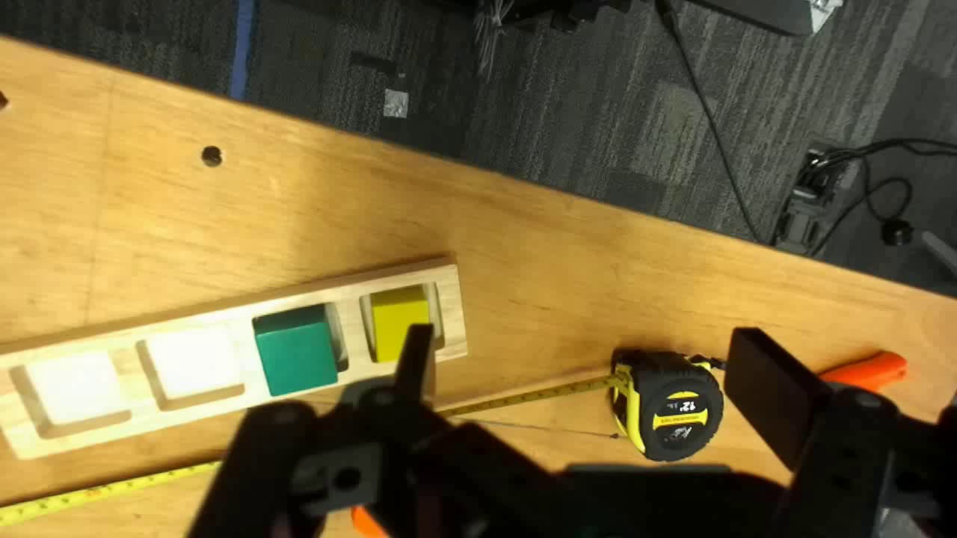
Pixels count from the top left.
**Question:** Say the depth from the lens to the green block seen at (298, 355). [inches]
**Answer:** 10.1 inches

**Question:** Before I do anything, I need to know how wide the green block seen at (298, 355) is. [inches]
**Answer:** 1.4 inches

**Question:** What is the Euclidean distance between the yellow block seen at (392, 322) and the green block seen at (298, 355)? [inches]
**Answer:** 1.8 inches

